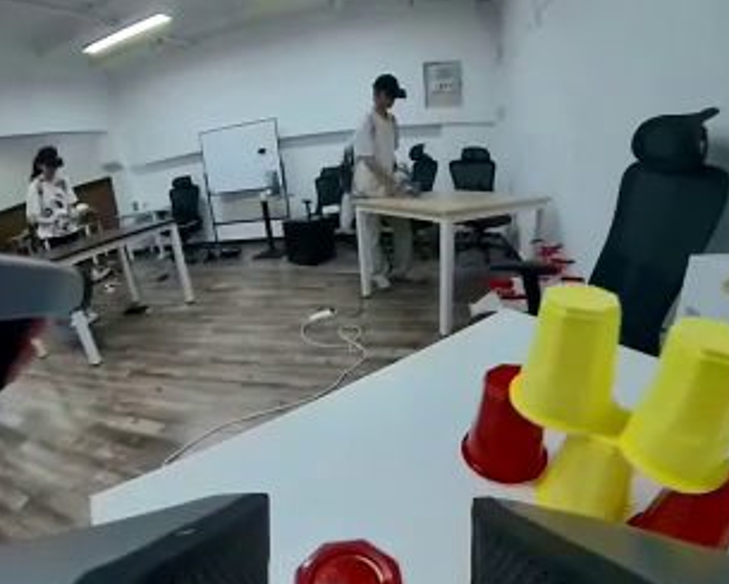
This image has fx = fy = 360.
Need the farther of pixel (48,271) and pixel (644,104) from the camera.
Pixel (644,104).
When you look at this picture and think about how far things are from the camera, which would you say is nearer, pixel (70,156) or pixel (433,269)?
Pixel (433,269).
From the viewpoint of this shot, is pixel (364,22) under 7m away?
Yes.
